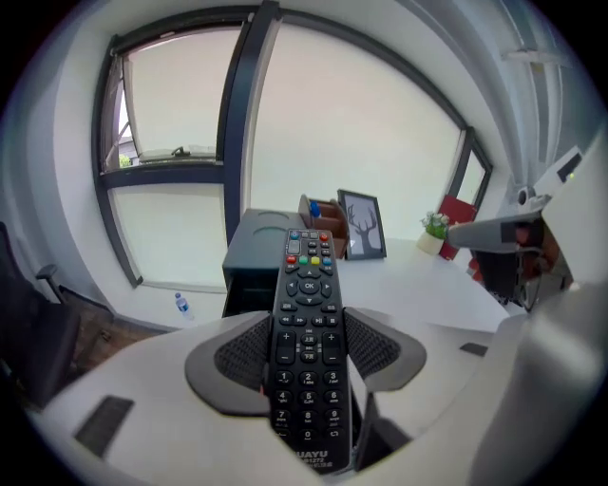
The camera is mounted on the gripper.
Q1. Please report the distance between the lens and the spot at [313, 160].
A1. 66.0 centimeters

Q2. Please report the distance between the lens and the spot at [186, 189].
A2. 57.0 centimeters

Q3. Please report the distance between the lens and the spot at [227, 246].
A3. 72.1 centimeters

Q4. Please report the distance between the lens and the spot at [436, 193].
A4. 93.5 centimeters

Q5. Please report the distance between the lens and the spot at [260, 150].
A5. 58.4 centimeters

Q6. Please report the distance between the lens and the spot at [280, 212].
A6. 38.9 centimeters

